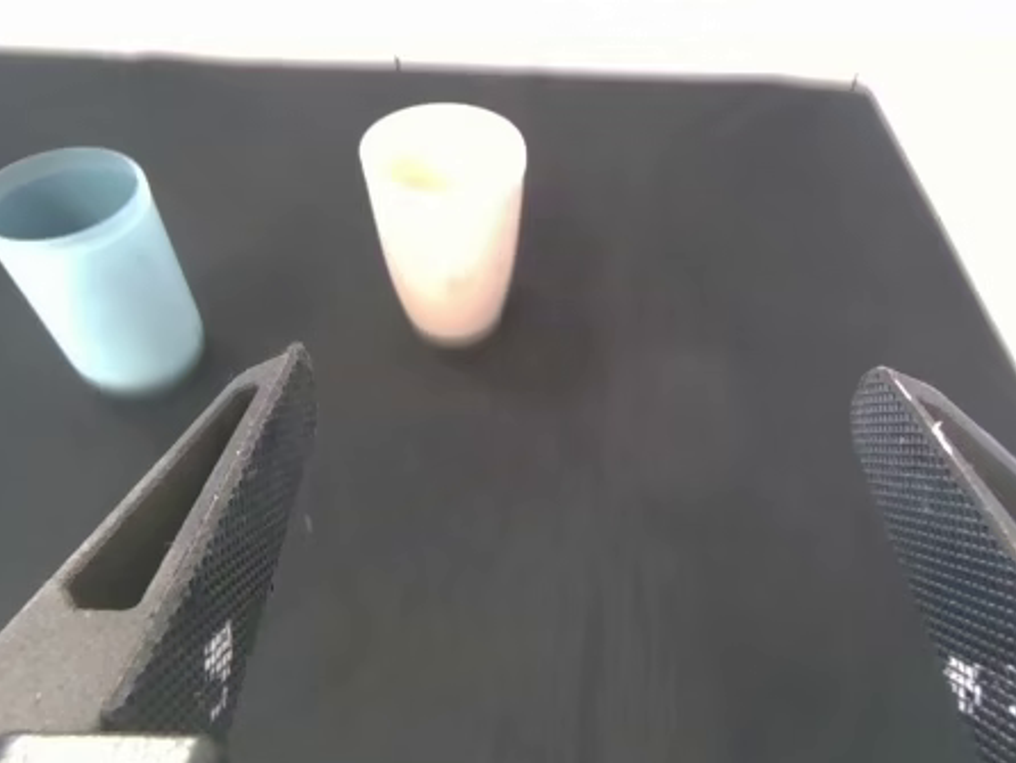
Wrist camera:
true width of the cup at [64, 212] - 0.066 metres.
